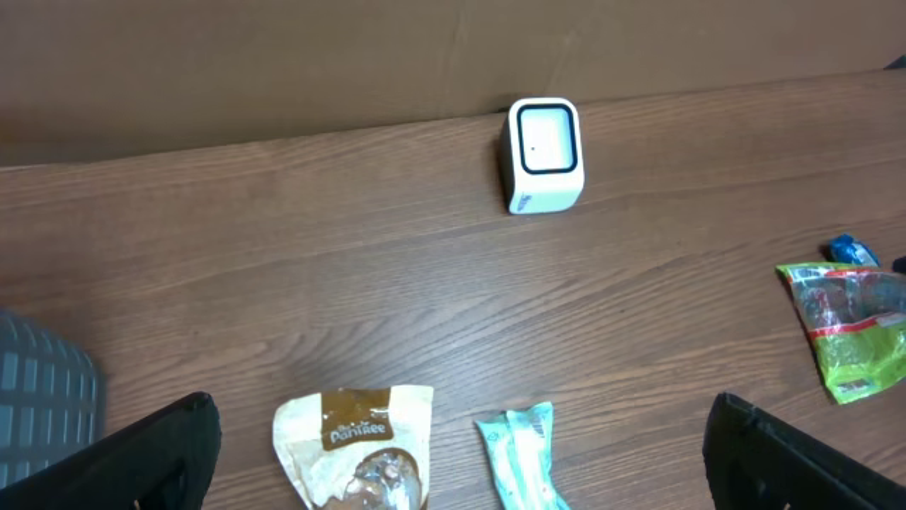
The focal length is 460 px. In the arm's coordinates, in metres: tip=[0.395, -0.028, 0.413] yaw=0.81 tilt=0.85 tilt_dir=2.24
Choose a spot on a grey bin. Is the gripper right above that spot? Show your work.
Grey bin: pixel (51, 380)
Where the gripper would land: (388, 436)
Offset right in the image ≈ -0.270 m
Offset up in the image ≈ 0.036 m
Image right, in the arm's axes = (cos(yaw), sin(yaw)) = (cos(0.81), sin(0.81)) = (0.689, 0.724)
Image up, in the arm's axes = (-sin(yaw), cos(yaw)) = (-0.724, 0.689)
Move = offset right * image right + offset up * image up = -0.270 * (0.689, 0.724) + 0.036 * (-0.724, 0.689) = (-0.212, -0.171) m
Target = tip + move = (0.395, -0.028) + (-0.212, -0.171) = (0.183, -0.199) m
Length of the move = sqrt((-0.212)^2 + (-0.171)^2) = 0.272 m
Lined up (within 0.02 m)? 0.272 >= 0.02, so no
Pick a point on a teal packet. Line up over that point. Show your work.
Teal packet: pixel (517, 434)
Where the gripper would land: (388, 436)
Offset right in the image ≈ 0.135 m
Offset up in the image ≈ 0.004 m
Image right, in the arm's axes = (cos(yaw), sin(yaw)) = (cos(0.81), sin(0.81)) = (0.689, 0.724)
Image up, in the arm's axes = (-sin(yaw), cos(yaw)) = (-0.724, 0.689)
Move = offset right * image right + offset up * image up = 0.135 * (0.689, 0.724) + 0.004 * (-0.724, 0.689) = (0.090, 0.100) m
Target = tip + move = (0.395, -0.028) + (0.090, 0.100) = (0.485, 0.072) m
Length of the move = sqrt(0.090^2 + 0.100^2) = 0.135 m
Lined up to begin with (within 0.02 m)? 0.135 >= 0.02, so no
